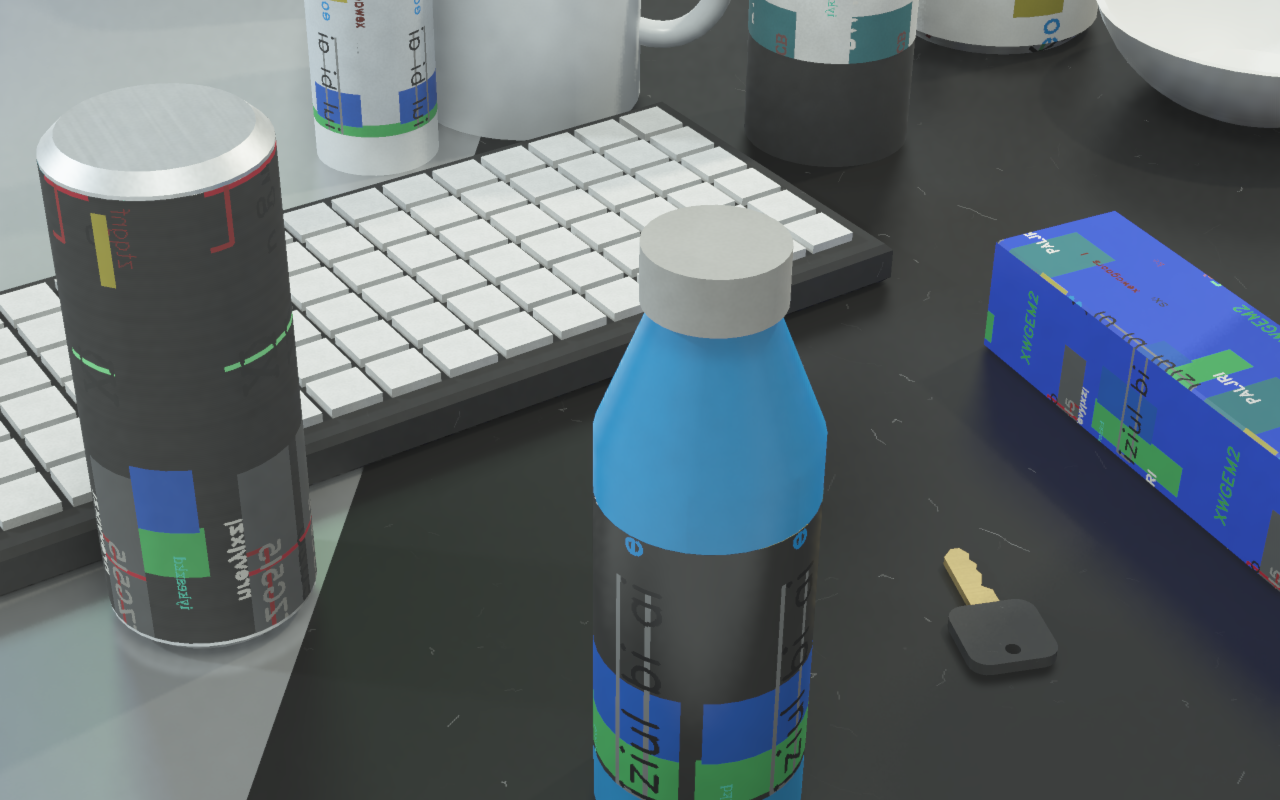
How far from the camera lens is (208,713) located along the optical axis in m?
0.507

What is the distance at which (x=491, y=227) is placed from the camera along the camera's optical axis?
67.5cm

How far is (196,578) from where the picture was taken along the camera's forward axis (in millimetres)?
509

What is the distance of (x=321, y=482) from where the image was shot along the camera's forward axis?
0.587m

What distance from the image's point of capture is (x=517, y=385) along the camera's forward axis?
0.609m

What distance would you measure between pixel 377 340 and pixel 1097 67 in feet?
1.144

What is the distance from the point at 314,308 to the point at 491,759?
189 millimetres

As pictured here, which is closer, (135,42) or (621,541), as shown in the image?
(621,541)

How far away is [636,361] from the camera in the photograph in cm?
41.7

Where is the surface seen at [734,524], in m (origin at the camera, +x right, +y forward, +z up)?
(0.019, 0.417, -0.025)

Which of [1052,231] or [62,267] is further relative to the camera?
[1052,231]

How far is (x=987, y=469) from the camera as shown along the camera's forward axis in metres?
0.595

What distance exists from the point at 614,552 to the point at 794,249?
0.252 metres

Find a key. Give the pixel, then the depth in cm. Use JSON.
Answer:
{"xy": [995, 625], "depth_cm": 53.2}

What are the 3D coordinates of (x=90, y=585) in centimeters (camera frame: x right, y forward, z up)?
(-14.3, 54.7, -4.8)

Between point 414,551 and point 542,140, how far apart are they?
214mm

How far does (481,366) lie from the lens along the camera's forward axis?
2.004 ft

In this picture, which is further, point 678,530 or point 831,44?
point 831,44
